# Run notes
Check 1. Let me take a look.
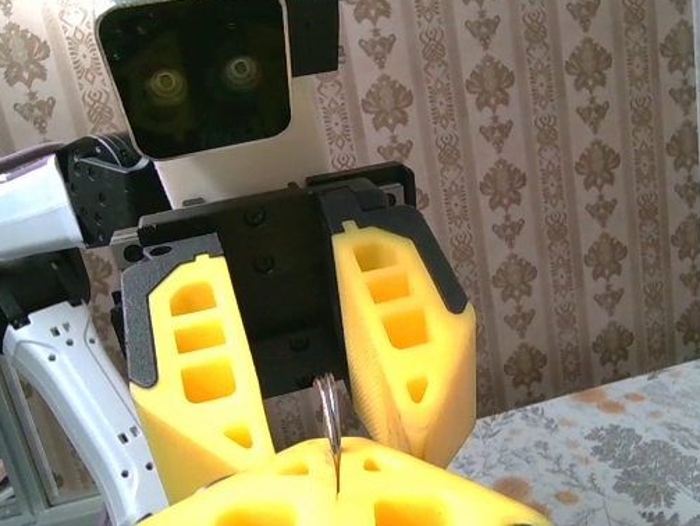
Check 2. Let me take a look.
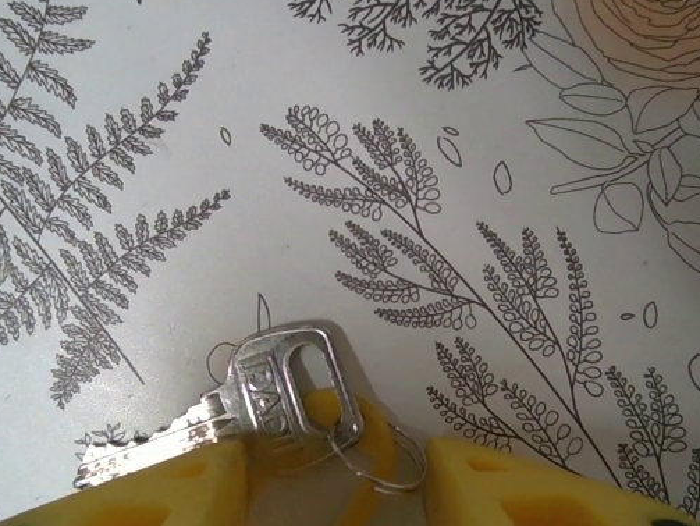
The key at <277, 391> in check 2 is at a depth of 3.8in.
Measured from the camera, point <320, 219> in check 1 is 6.3in away.
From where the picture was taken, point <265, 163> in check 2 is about 3.8in away.
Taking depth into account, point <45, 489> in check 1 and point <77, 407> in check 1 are 15.7in apart.
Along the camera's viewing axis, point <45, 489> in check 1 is 27.7in out.
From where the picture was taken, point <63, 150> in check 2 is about 3.8in away.
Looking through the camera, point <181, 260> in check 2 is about 3.8in away.
